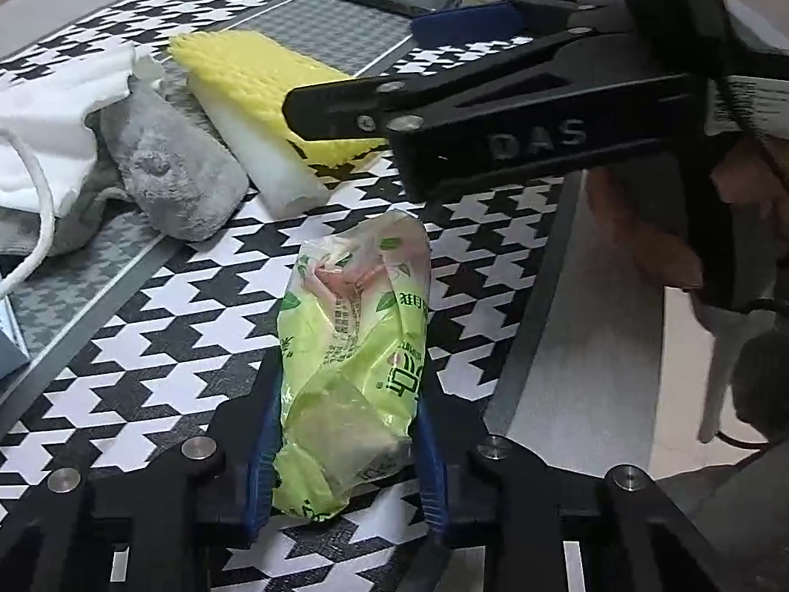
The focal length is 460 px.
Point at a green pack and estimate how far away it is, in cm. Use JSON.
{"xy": [352, 380], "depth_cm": 9.6}
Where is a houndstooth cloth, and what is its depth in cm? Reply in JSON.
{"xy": [162, 321], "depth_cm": 13.6}
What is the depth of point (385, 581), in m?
0.093
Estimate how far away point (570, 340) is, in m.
0.147
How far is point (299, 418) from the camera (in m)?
0.094
